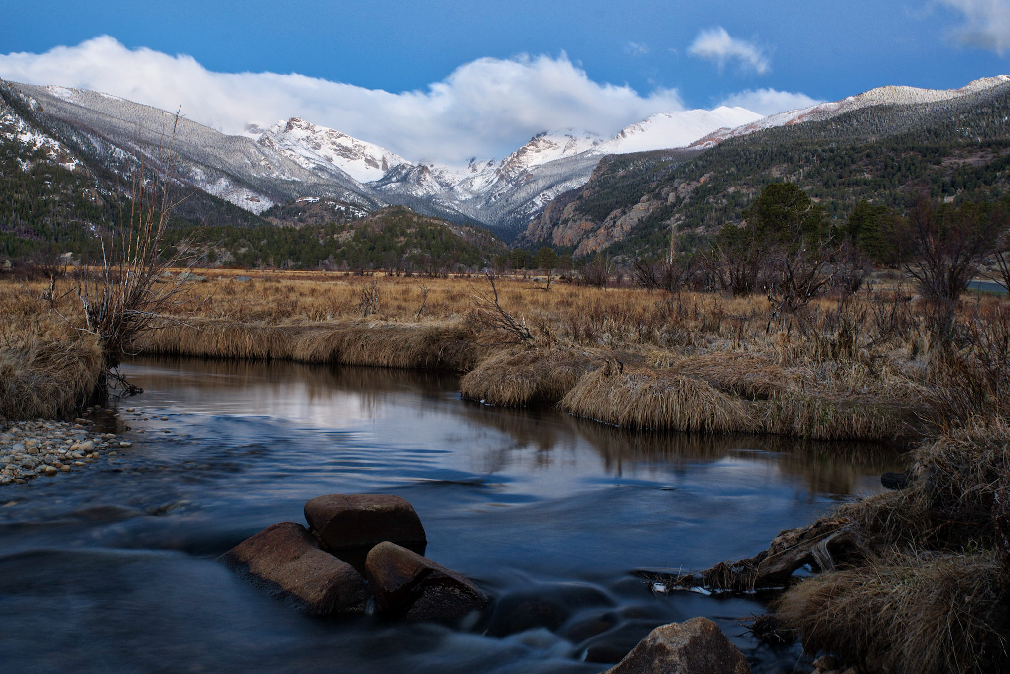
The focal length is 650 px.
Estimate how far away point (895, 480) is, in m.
7.965
